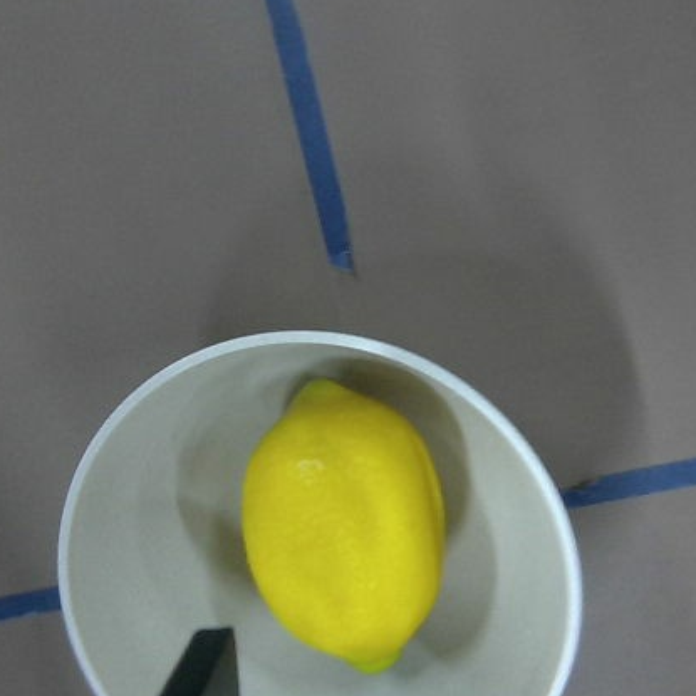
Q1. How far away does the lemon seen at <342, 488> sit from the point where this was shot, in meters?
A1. About 0.235 meters.

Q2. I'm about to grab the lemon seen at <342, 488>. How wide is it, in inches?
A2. Around 2.7 inches, I'd say.

